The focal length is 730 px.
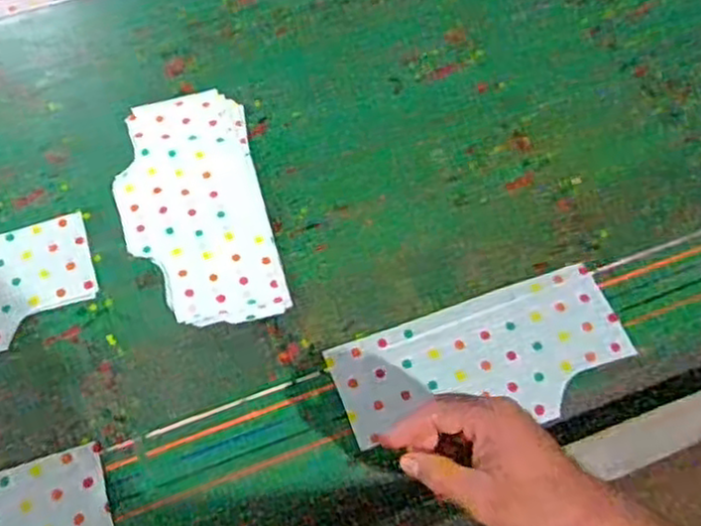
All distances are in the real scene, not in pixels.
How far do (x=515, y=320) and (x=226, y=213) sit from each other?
322 millimetres

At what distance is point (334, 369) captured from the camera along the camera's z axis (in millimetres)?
726

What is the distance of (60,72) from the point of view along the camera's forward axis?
2.992 ft

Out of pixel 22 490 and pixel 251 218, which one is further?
pixel 251 218

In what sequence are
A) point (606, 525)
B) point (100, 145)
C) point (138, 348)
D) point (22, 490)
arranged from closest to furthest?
point (606, 525) → point (22, 490) → point (138, 348) → point (100, 145)

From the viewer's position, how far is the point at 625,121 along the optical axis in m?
0.910

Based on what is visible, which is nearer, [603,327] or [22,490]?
[22,490]

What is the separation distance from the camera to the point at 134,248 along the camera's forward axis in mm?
776

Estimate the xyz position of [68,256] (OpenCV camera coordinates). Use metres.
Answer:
(-0.304, -0.007, 0.776)

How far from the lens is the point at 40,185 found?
82.2 cm

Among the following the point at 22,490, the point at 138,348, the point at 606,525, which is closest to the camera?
the point at 606,525

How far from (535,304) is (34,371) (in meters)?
0.509

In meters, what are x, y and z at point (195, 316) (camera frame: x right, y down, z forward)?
(-0.156, 0.053, 0.733)

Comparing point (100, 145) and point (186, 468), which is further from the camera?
point (100, 145)

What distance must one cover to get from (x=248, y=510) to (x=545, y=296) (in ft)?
1.196

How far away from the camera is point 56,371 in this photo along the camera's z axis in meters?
0.714

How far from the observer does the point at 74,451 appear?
677 millimetres

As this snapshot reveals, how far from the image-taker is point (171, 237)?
0.778m

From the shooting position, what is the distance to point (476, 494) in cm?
51.6

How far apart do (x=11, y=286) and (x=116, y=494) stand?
0.255 meters

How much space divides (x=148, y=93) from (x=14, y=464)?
0.455 m

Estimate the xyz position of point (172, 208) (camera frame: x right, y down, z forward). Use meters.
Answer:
(-0.197, -0.060, 0.796)

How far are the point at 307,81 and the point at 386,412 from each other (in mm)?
433
